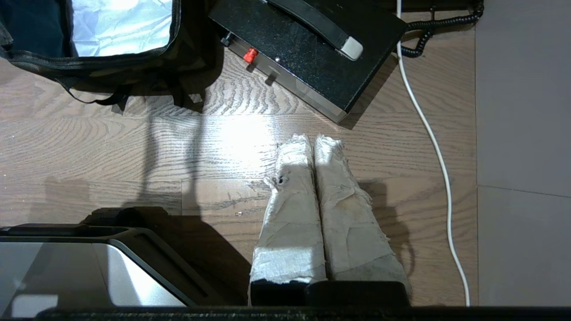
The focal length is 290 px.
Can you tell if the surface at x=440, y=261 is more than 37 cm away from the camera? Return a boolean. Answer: True
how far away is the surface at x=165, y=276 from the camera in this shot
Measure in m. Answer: The distance between the lens and the surface at x=165, y=276 is 0.351 m.
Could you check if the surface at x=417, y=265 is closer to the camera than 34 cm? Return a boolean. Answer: False
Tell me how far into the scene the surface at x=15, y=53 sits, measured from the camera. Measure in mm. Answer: The surface at x=15, y=53 has a depth from the camera of 435 mm.
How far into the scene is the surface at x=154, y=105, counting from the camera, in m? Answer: The estimated depth of the surface at x=154, y=105 from the camera is 0.588 m.
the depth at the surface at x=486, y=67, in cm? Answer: The surface at x=486, y=67 has a depth from the camera of 52.1 cm.
